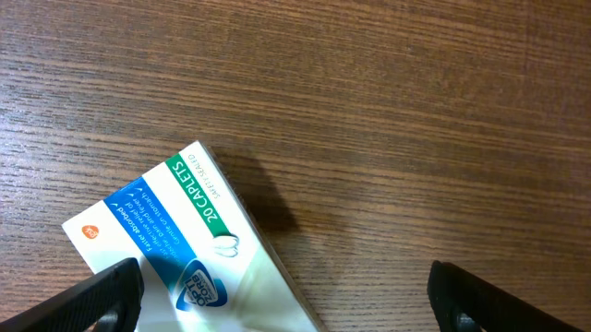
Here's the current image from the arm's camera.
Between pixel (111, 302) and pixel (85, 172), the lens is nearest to pixel (111, 302).
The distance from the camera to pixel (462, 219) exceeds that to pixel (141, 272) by 4.5 centimeters.
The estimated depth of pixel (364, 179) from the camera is 13.3 centimeters.
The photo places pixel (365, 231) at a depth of 13.2 centimeters.
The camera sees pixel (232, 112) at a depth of 12.5 centimeters.
